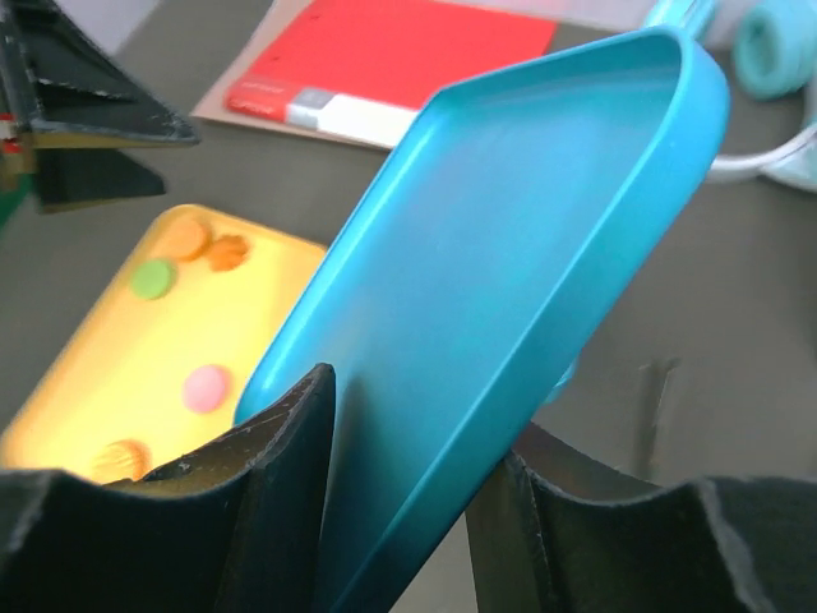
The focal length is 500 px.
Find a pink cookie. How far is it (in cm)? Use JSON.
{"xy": [208, 382], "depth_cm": 45.0}
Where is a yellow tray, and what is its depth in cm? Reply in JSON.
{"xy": [109, 392], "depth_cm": 46.8}
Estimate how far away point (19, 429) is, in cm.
46.0
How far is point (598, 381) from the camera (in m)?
0.405
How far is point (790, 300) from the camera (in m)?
0.407
